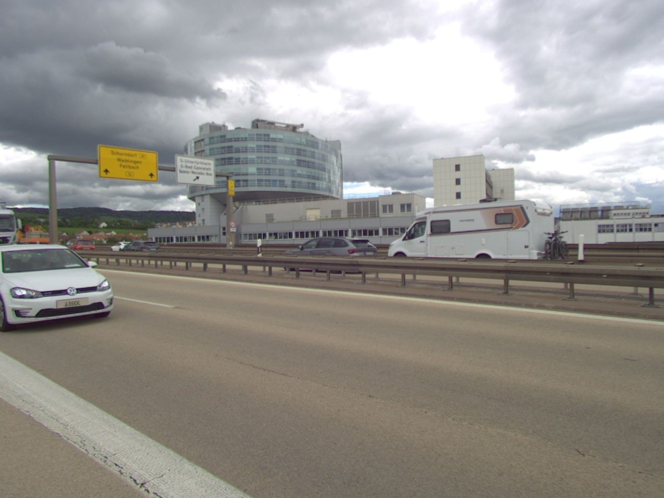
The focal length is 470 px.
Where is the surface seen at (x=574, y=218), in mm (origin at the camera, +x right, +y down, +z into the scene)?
(8191, -983, 15913)

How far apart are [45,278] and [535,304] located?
31.0 ft

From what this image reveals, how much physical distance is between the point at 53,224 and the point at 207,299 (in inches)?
1077

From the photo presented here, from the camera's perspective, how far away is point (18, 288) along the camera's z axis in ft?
29.2

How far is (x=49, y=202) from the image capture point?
3272cm

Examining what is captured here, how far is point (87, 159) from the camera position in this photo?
113 feet

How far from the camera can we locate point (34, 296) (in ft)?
29.6

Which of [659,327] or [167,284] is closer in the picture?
[659,327]

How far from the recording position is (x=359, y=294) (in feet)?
36.0

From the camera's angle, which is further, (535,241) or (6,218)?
(6,218)

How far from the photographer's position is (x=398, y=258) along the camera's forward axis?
13.5m

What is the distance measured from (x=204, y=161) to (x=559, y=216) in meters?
32.3

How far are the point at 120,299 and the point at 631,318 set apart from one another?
10.6m

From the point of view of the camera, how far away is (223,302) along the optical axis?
1035 centimetres

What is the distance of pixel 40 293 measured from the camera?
357 inches

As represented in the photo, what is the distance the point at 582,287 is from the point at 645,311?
3.02 meters

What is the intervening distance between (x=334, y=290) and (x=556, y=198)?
9.14 meters

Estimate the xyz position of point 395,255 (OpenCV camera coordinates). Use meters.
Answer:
(1.89, 0.20, 14.09)

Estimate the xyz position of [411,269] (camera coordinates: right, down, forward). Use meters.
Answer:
(1.91, 0.47, 11.36)

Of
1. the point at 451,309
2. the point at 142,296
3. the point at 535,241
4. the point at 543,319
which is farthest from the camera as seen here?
the point at 535,241

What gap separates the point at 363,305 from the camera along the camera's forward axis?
938cm

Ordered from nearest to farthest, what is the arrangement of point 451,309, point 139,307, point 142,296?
1. point 451,309
2. point 139,307
3. point 142,296

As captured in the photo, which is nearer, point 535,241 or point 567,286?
point 567,286
